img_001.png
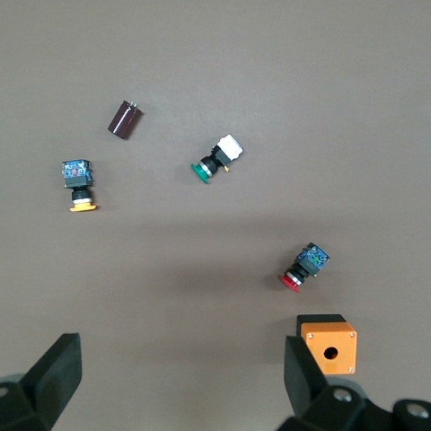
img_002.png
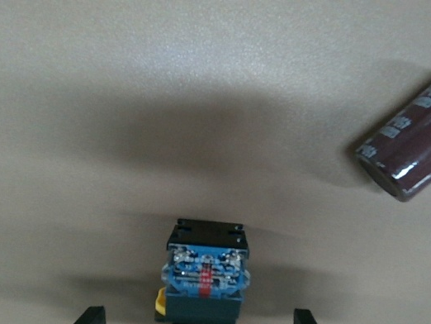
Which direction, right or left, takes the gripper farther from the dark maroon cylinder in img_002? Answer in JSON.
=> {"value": "left"}
